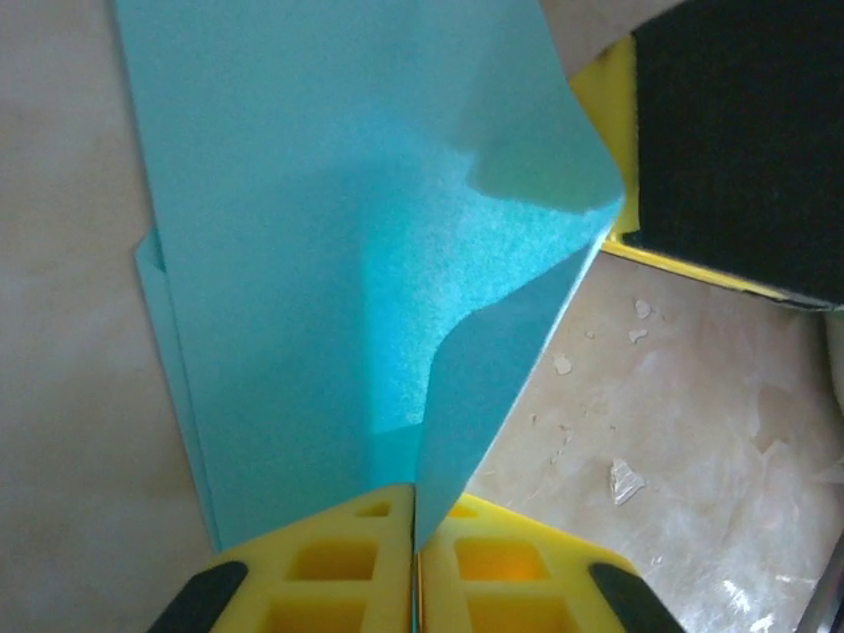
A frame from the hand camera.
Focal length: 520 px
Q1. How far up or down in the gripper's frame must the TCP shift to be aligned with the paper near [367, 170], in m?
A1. Up by 0.051 m

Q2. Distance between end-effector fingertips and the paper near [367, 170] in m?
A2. About 0.072 m

